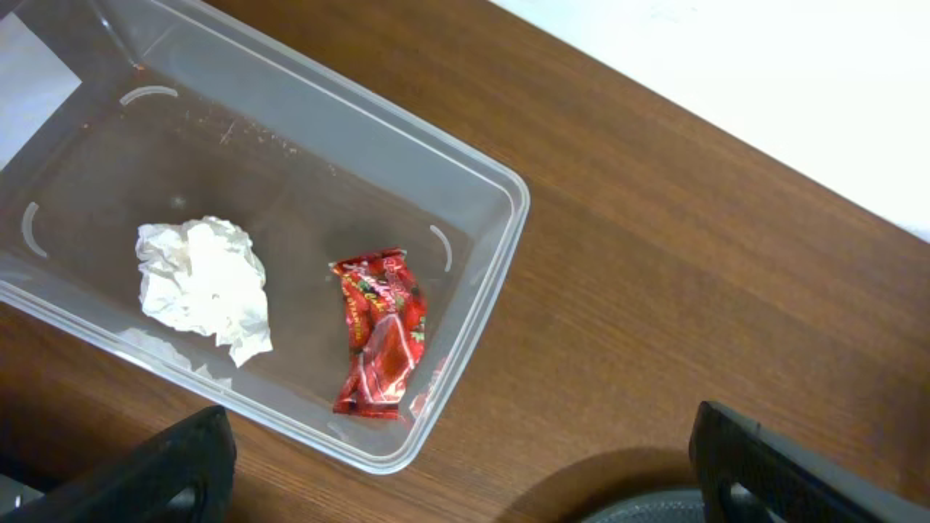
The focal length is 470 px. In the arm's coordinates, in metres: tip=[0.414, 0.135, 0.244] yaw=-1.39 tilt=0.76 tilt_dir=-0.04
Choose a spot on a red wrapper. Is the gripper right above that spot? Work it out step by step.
Red wrapper: pixel (385, 302)
Going straight down, the gripper lands at: (397, 407)
Gap right in the picture ~ -0.011 m
Gap up in the picture ~ 0.068 m
Picture right, in the arm's axes = (cos(yaw), sin(yaw)) = (cos(-1.39), sin(-1.39)) = (0.180, -0.984)
Picture up, in the arm's axes = (-sin(yaw), cos(yaw)) = (0.984, 0.180)
Move = gap right * picture right + gap up * picture up = -0.011 * (0.180, -0.984) + 0.068 * (0.984, 0.180) = (0.065, 0.023) m
Target = tip + move = (0.414, 0.135) + (0.065, 0.023) = (0.479, 0.158) m
Length of the move = sqrt(0.065**2 + 0.023**2) = 0.069 m
Lined up (within 0.02 m)? 0.069 >= 0.02, so no
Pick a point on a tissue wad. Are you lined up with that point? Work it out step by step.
Tissue wad: pixel (201, 295)
Going straight down, the gripper lands at: (397, 407)
Gap right in the picture ~ -0.126 m
Gap up in the picture ~ 0.067 m
Picture right, in the arm's axes = (cos(yaw), sin(yaw)) = (cos(-1.39), sin(-1.39)) = (0.180, -0.984)
Picture up, in the arm's axes = (-sin(yaw), cos(yaw)) = (0.984, 0.180)
Move = gap right * picture right + gap up * picture up = -0.126 * (0.180, -0.984) + 0.067 * (0.984, 0.180) = (0.043, 0.136) m
Target = tip + move = (0.414, 0.135) + (0.043, 0.136) = (0.457, 0.271) m
Length of the move = sqrt(0.043**2 + 0.136**2) = 0.143 m
Lined up (within 0.02 m)? 0.143 >= 0.02, so no
